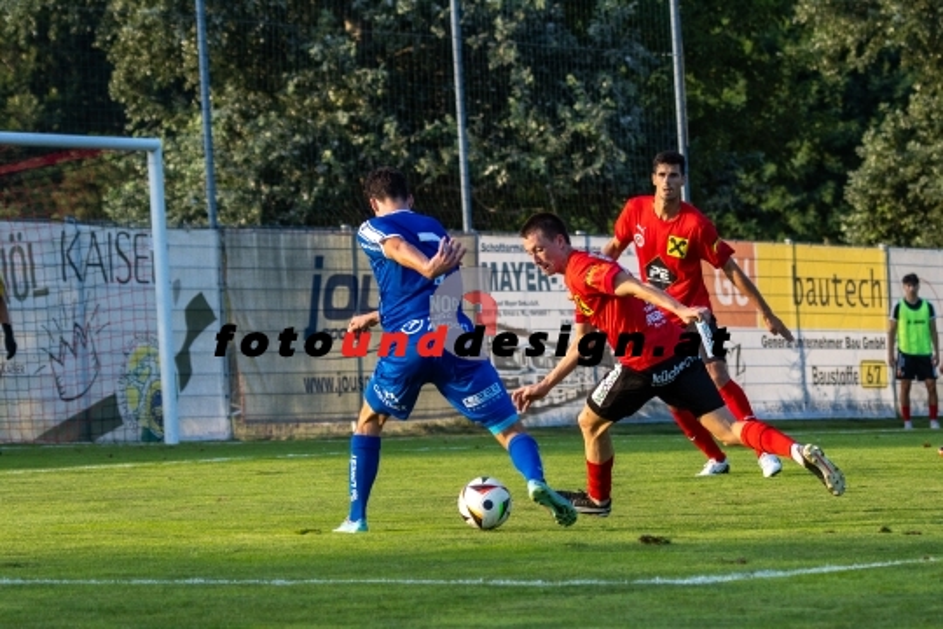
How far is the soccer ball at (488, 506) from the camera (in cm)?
1923.4
